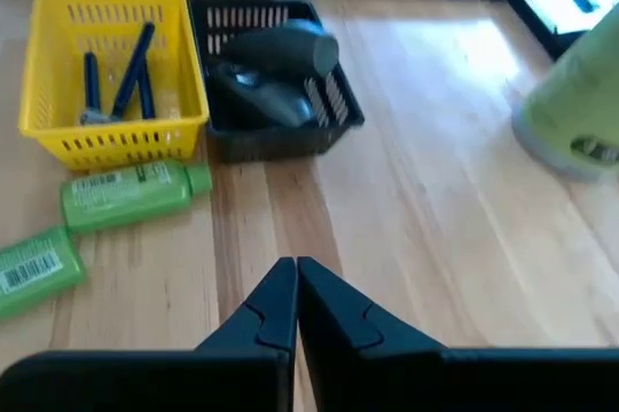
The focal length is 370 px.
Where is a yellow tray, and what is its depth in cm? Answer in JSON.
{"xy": [93, 26], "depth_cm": 31.2}
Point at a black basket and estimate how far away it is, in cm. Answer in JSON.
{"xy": [224, 18], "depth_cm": 32.8}
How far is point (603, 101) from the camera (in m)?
0.28
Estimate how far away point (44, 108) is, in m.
0.25
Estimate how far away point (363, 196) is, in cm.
29.6
